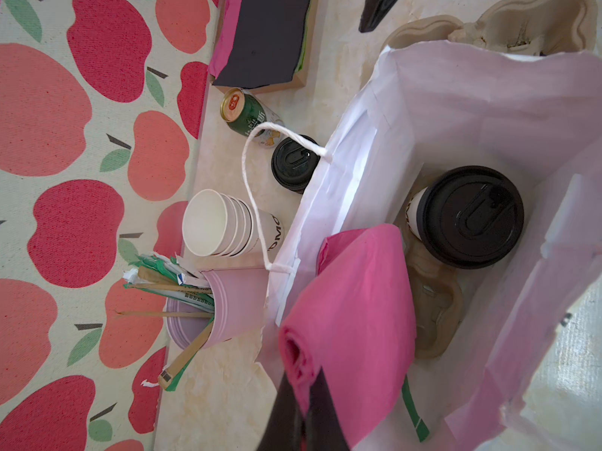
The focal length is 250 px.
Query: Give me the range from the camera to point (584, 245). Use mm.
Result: I'd say 111 millimetres.
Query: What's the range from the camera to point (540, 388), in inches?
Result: About 11.5 inches.
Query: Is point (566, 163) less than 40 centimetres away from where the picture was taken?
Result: yes
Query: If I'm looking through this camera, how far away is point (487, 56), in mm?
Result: Looks like 123 millimetres.
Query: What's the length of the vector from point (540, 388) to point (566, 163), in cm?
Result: Looks like 26.8 centimetres.
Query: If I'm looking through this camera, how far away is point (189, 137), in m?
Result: The camera is 0.632 metres from point (189, 137).
